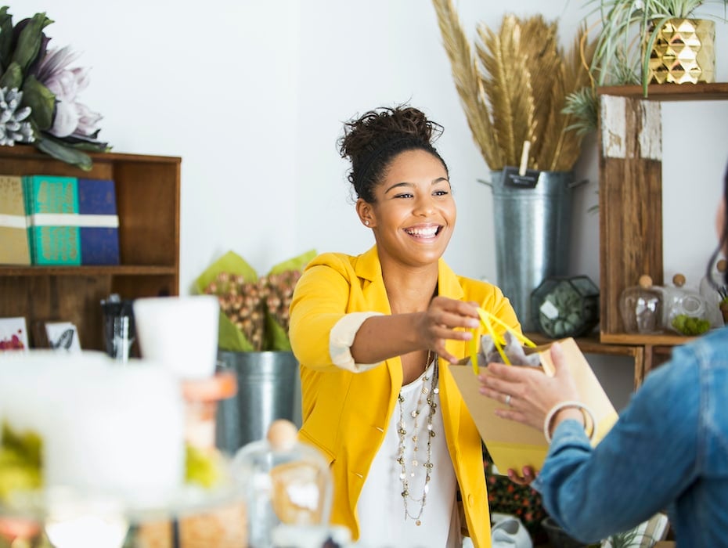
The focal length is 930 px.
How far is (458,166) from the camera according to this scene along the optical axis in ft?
12.2

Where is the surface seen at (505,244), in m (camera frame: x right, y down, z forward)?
(0.50, -0.10, 3.31)

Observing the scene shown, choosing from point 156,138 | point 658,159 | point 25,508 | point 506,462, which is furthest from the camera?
point 156,138

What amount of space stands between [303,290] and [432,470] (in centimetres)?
49

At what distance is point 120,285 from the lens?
347cm

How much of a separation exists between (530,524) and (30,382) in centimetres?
263

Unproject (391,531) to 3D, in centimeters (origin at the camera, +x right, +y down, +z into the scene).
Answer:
(6, 56, 205)

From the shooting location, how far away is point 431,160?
2164mm

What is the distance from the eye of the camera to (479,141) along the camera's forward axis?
11.2 ft

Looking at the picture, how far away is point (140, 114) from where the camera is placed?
3.61 meters

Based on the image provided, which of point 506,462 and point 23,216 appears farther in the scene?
point 23,216

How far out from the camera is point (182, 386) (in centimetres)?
99

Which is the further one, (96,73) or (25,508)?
(96,73)

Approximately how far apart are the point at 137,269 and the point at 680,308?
181 centimetres

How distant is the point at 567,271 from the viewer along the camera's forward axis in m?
3.44

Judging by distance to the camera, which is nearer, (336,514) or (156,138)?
(336,514)

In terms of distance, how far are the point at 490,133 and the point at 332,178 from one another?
1.01 metres

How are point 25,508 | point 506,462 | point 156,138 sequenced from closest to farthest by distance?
point 25,508 → point 506,462 → point 156,138

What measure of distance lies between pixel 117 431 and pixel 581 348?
224cm

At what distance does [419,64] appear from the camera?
3867 millimetres

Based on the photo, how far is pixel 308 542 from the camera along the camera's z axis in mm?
1055

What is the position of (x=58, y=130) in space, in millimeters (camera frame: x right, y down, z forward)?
(-961, -452, 2938)

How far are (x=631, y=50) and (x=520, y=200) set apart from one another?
2.08ft
